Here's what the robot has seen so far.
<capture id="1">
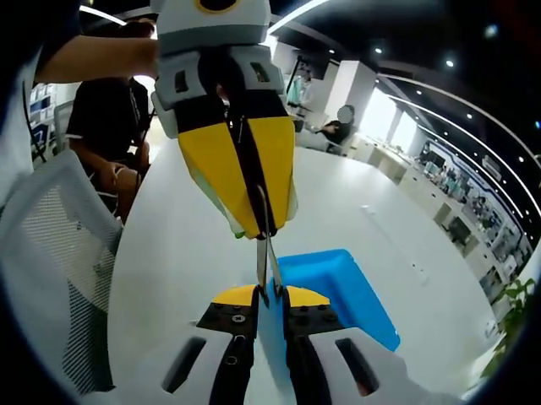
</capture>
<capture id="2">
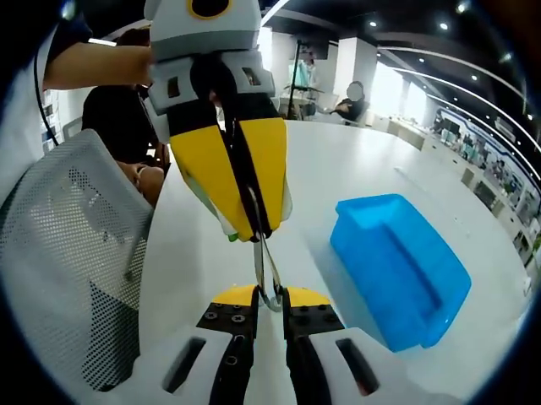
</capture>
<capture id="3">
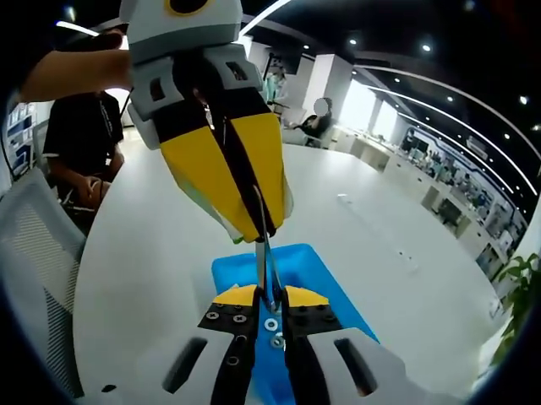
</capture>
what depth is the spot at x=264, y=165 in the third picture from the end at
6.8 centimetres
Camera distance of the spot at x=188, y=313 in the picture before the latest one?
12.2 centimetres
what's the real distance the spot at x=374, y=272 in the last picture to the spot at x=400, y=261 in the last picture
10.1 centimetres
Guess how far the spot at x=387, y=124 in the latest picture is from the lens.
408.6 centimetres
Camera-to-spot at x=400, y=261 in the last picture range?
30.3 centimetres
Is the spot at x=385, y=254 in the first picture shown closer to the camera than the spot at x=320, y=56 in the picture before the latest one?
Yep
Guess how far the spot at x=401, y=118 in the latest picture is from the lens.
398.8 centimetres
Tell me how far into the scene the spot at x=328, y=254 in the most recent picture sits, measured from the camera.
28.5 centimetres
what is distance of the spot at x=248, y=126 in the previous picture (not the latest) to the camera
7.0 centimetres
